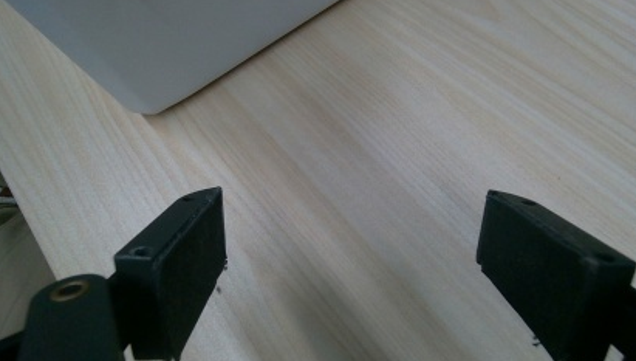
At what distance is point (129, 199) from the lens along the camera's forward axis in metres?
0.147

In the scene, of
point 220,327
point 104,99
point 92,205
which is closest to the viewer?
point 220,327

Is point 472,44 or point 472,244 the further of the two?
point 472,44

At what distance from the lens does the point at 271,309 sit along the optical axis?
12.8 cm

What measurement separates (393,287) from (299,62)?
115mm

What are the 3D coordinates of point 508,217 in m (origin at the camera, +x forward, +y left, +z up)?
(0.084, -0.048, -0.009)

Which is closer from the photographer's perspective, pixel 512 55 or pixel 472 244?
pixel 472 244

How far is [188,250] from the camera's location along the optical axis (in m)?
0.074

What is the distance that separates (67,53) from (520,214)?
0.151 meters

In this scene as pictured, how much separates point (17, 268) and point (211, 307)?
17.3 cm

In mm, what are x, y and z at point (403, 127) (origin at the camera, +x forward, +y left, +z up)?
(153, -39, 24)

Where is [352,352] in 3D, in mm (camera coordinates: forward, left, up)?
(121, -12, -62)

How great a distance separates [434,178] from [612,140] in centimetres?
8.0

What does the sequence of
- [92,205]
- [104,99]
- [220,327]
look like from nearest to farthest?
[220,327]
[92,205]
[104,99]

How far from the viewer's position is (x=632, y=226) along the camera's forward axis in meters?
0.131

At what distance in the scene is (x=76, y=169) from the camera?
15.4cm

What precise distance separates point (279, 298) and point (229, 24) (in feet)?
0.379

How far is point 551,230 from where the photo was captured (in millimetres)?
72

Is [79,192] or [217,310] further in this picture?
[79,192]

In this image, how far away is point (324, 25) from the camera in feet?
0.587

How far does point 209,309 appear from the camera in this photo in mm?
129

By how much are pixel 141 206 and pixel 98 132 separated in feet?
0.157

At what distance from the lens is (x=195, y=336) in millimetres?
125
